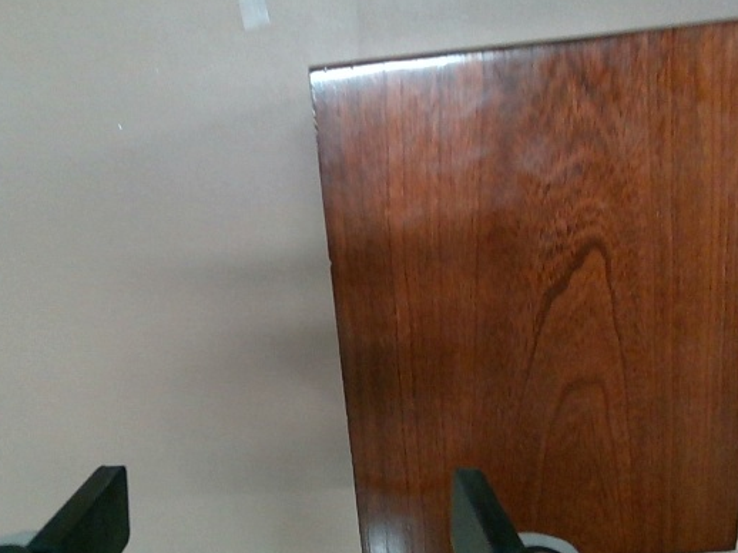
- Tell me how far into the scene the box at <552, 294> sits, measured from the camera.
Options: 33.5 centimetres | 20.1 centimetres
- 33.5 centimetres
- To line the tool tip up with the box at <552, 294>, do you move up or down in the image?
Options: down | up
- up
- lateral offset of the box at <552, 294> from the gripper fingers?
Options: 14.7 centimetres to the right | 14.7 centimetres to the left
- 14.7 centimetres to the right
